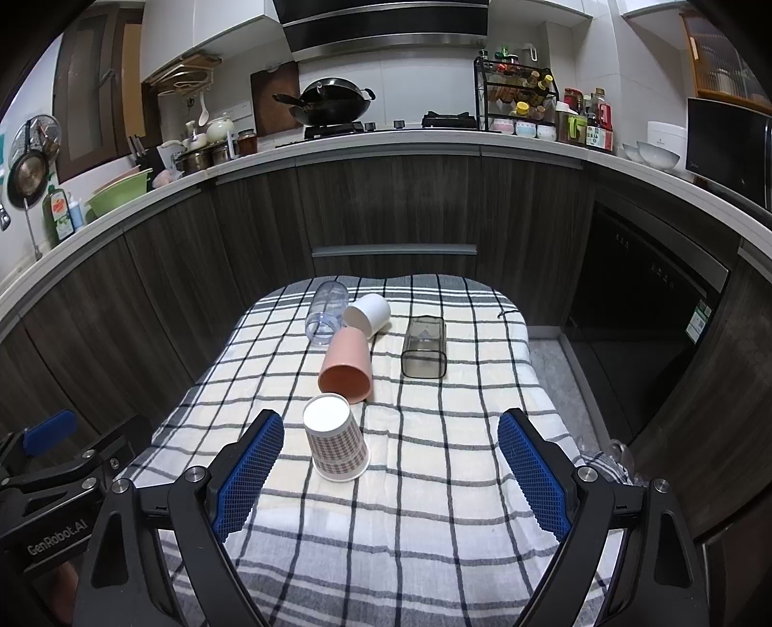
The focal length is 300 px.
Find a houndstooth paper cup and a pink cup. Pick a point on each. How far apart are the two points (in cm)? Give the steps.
Houndstooth paper cup: at (338, 447), depth: about 29.0 cm
Pink cup: at (347, 369), depth: about 42.2 cm
Offset across the image: about 6.7 cm
Depth offset = 42.2 - 29.0 = 13.2 cm
Distance = sqrt(offset across the image^2 + depth offset^2) = sqrt(6.7^2 + 13.2^2) = 14.8 cm
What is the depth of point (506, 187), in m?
0.823
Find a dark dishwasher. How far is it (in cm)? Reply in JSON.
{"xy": [641, 310], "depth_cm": 56.6}
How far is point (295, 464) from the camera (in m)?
0.339
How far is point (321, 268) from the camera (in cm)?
107.9
